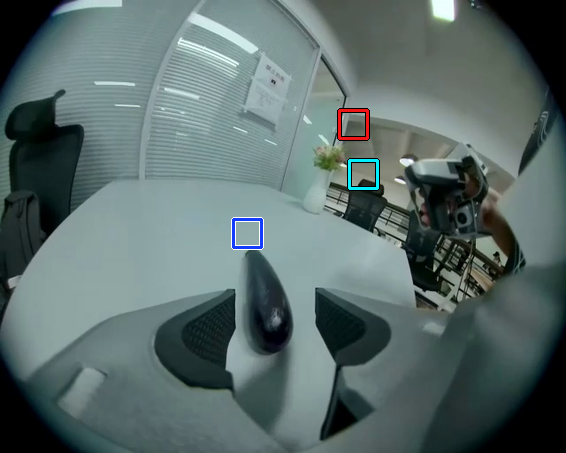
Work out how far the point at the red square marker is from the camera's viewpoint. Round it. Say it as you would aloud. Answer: three hundred sixty-eight centimetres
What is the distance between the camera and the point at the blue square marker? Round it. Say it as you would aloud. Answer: thirty centimetres
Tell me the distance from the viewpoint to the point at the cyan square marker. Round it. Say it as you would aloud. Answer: five hundred five centimetres
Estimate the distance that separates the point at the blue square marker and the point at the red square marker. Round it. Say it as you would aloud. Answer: five hundred fifty-five centimetres
